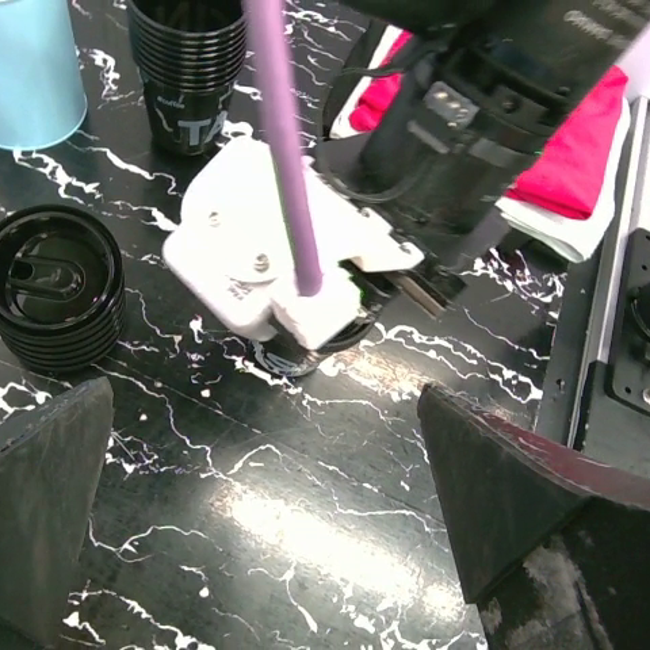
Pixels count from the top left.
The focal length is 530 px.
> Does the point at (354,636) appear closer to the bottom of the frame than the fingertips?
Yes.
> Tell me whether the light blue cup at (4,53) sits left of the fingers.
yes
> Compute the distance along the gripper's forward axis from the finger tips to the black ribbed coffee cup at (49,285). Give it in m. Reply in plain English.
Along where the gripper points, the separation between its tips and the black ribbed coffee cup at (49,285) is 0.162m.
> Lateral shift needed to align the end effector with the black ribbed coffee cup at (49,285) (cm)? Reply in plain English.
Laterally, the black ribbed coffee cup at (49,285) lies away from the gripper tips by 14.7cm left.
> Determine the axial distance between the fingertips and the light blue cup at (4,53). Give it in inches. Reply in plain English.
The axial distance from the jaws to the light blue cup at (4,53) is 12.1in.
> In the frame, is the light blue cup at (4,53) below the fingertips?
No.
